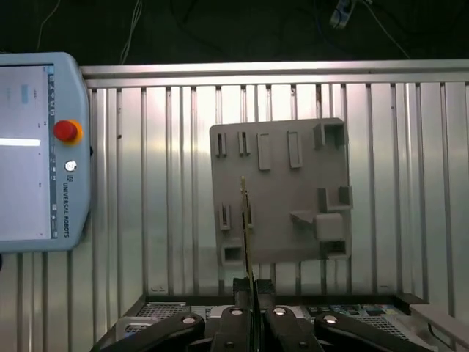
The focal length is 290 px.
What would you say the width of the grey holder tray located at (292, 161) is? 7.8 inches.
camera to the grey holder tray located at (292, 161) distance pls 17.3 inches.
